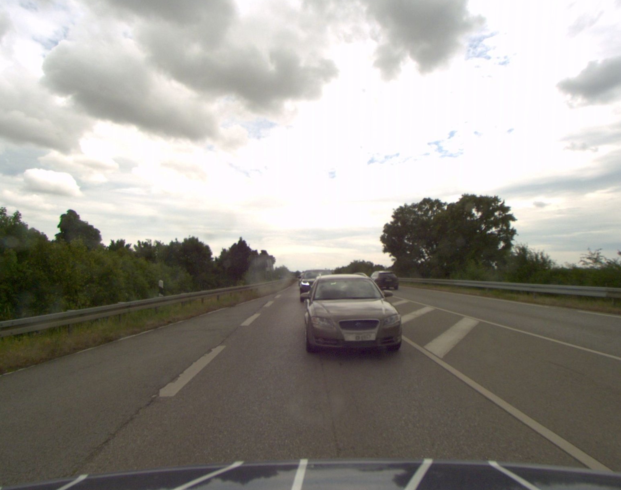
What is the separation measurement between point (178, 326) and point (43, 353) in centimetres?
433

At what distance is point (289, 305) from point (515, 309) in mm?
9378

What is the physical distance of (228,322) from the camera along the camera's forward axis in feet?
39.2

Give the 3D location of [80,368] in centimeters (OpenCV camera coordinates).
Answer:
(-428, 231, 660)

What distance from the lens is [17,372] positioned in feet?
20.4

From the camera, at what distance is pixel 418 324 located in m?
10.8

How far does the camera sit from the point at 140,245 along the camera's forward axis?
65.8 metres

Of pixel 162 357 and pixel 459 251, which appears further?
pixel 459 251

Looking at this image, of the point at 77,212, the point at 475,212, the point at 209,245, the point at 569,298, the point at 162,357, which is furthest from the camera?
the point at 209,245

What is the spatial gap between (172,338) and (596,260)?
58.5ft

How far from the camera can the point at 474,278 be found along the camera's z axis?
25.5 m

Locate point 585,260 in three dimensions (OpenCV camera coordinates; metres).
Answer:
(12.34, 0.74, 16.72)

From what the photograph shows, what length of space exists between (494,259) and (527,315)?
22.2 m

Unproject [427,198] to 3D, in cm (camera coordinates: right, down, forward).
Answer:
(1334, -524, 4294)

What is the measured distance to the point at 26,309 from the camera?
18232 millimetres

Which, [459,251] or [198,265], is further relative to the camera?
[198,265]

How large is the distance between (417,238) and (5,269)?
35.3 metres

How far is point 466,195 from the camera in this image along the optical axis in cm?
3704

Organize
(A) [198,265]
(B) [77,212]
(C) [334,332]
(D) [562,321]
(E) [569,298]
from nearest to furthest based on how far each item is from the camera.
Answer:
1. (C) [334,332]
2. (D) [562,321]
3. (E) [569,298]
4. (B) [77,212]
5. (A) [198,265]

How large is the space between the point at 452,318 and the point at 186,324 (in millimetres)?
8574

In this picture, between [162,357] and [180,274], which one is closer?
[162,357]

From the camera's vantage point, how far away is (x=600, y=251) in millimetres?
16326

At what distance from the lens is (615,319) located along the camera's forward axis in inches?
418
